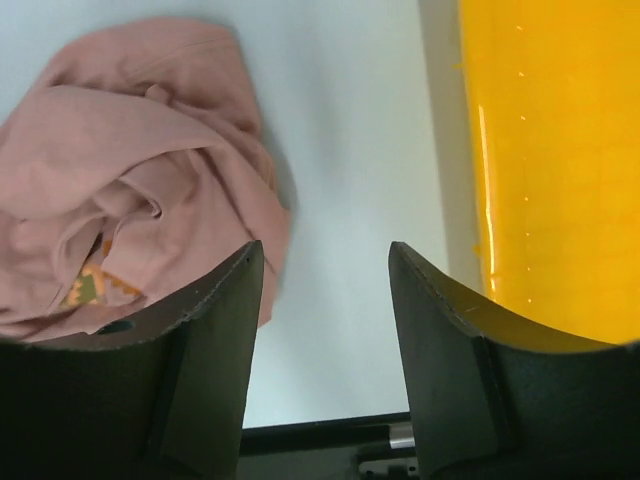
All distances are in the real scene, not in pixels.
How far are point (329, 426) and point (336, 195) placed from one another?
206 millimetres

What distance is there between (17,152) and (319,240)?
0.698ft

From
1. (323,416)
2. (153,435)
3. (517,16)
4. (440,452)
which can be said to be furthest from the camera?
(323,416)

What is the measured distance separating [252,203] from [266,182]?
2.1cm

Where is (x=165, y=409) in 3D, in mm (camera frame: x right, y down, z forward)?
(-29, 30, 70)

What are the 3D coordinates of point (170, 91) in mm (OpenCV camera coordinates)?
(-109, -107, 274)

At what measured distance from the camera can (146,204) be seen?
10.57 inches

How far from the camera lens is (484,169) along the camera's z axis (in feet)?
0.823

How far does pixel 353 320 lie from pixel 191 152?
18.0cm

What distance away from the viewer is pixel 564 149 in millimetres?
256

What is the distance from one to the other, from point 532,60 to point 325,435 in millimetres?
334

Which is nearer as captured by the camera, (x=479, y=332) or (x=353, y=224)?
(x=479, y=332)

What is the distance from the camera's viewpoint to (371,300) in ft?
1.044

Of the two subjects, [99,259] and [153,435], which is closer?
[153,435]

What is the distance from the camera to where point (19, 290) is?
0.931 ft

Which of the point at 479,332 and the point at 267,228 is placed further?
the point at 267,228

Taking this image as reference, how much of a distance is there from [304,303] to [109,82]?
8.62 inches

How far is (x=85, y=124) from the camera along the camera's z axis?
0.250 meters

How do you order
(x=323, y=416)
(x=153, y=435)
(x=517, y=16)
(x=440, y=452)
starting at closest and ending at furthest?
(x=153, y=435)
(x=440, y=452)
(x=517, y=16)
(x=323, y=416)

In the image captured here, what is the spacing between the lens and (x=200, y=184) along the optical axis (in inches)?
10.54

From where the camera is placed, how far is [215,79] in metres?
0.273

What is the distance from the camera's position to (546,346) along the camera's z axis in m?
0.068

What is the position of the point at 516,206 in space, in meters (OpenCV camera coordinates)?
(0.130, -0.024, 0.263)
